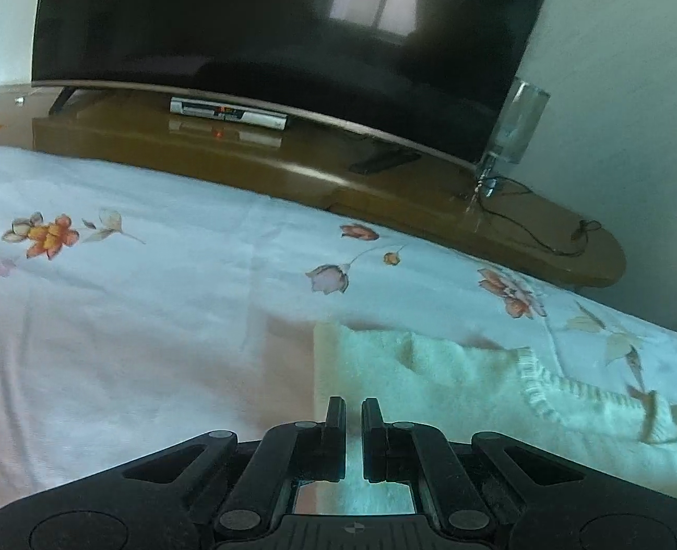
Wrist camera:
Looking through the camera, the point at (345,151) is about 29.4 inches away.
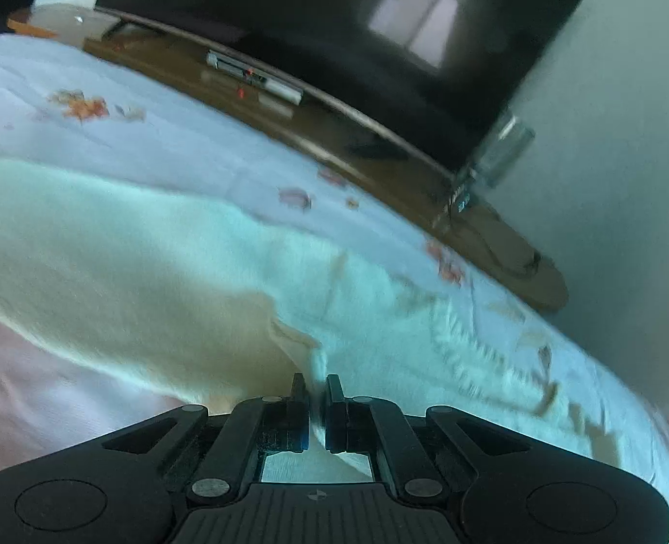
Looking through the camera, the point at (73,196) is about 6.5 inches away.
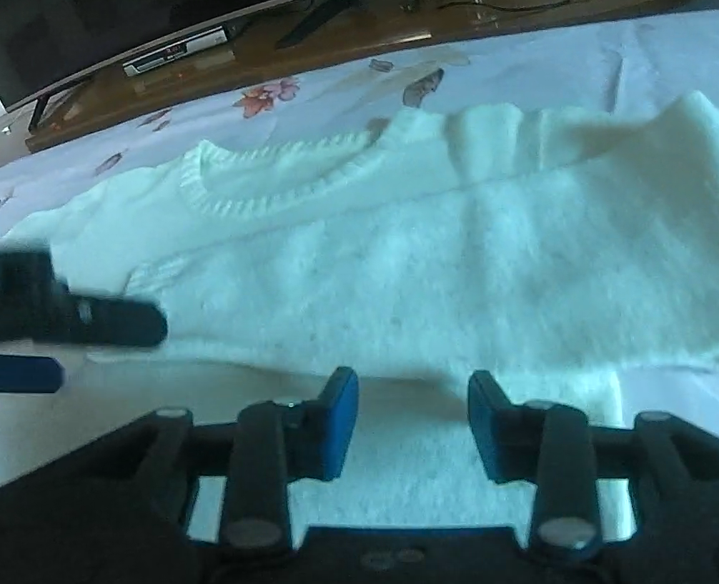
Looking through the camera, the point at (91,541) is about 2.1 inches away.
